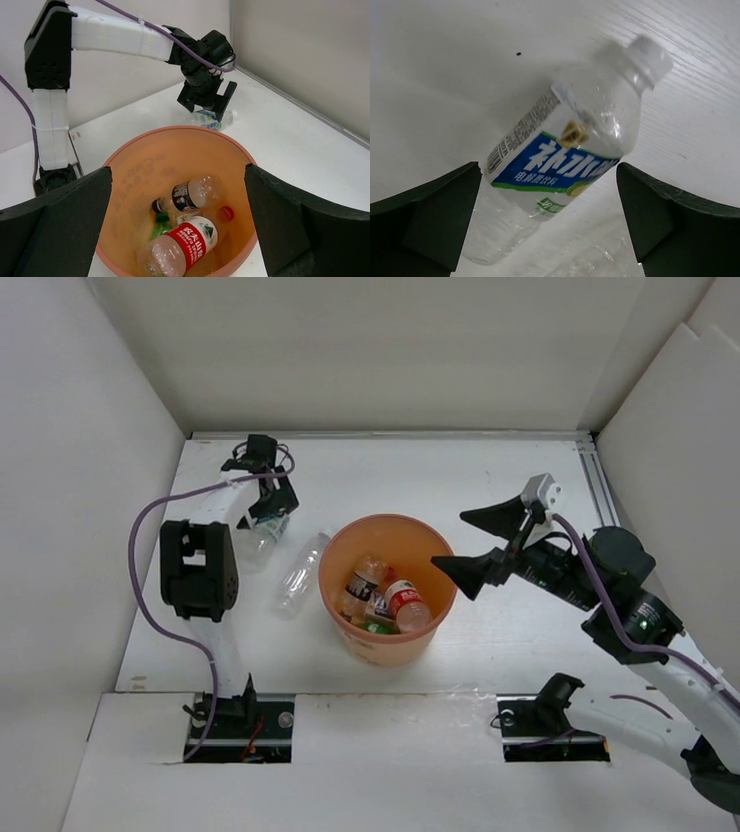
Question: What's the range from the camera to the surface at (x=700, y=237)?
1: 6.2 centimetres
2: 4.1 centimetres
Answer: 1

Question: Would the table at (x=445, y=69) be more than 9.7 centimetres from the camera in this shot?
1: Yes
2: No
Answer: 1

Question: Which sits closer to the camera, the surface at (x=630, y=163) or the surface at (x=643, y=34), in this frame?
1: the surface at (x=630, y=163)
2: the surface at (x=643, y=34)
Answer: 2

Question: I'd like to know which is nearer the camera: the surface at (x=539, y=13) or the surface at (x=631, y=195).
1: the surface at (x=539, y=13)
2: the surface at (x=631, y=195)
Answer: 2

